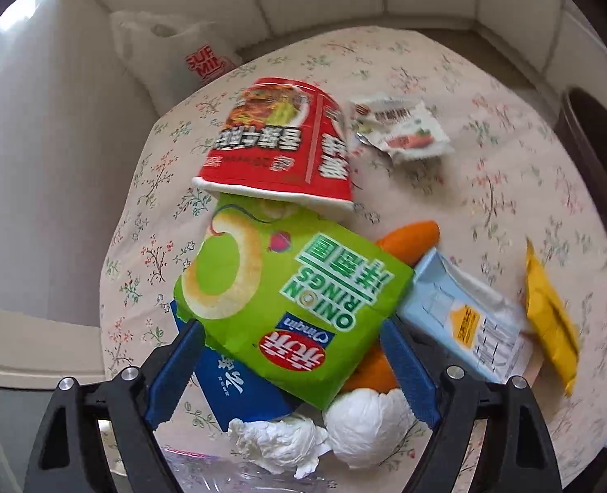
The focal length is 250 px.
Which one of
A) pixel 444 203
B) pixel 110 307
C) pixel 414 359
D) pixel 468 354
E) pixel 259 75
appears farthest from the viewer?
pixel 259 75

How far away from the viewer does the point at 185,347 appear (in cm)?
8.5

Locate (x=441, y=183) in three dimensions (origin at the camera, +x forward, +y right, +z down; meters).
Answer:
(0.181, 0.114, -0.052)

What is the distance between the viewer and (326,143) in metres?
0.14

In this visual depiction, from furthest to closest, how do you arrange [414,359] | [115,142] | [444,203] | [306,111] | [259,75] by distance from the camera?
[115,142] → [259,75] → [444,203] → [306,111] → [414,359]

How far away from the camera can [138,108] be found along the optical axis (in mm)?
511

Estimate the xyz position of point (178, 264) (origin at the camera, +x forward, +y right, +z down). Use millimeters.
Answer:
(223, -121, 17)

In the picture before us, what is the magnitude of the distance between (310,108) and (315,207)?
0.213 feet

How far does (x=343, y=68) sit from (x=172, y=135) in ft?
0.81

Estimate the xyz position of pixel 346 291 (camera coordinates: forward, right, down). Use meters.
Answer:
(0.127, 0.022, 0.023)

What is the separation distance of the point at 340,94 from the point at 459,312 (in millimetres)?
236

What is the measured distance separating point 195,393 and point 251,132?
0.21 metres

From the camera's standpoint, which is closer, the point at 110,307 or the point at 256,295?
the point at 256,295

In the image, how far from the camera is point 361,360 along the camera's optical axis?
0.429 ft

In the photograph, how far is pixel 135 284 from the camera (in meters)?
0.23

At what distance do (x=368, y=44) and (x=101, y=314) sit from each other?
50.8cm

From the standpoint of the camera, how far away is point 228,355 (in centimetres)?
13.9

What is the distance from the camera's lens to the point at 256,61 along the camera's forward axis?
30.1 cm

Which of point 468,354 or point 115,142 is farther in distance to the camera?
point 115,142

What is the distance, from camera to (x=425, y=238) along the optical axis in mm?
156

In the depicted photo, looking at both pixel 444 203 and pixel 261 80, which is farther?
pixel 444 203

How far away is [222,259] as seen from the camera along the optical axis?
14.5cm

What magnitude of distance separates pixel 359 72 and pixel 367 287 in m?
0.26
